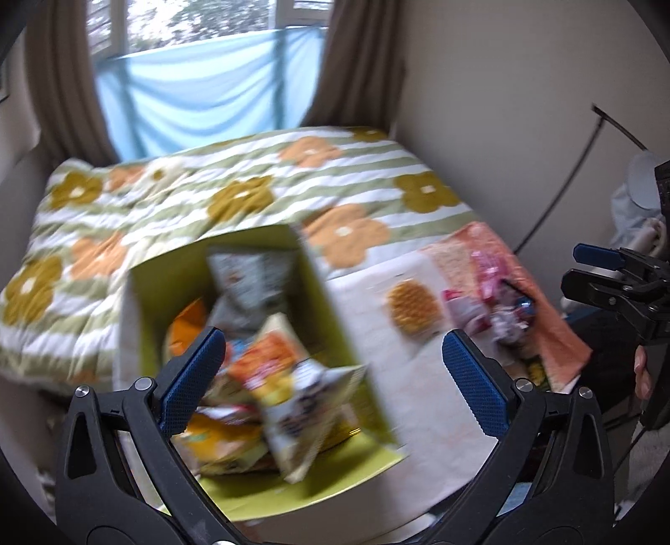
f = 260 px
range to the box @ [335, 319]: 26 centimetres
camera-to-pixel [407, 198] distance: 92 centimetres
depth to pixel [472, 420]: 28 centimetres
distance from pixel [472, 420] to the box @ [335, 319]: 27 centimetres
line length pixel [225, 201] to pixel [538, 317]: 96 centimetres
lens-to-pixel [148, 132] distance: 109 centimetres
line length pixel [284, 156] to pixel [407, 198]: 56 centimetres
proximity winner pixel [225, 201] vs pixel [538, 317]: Pixel [538, 317]
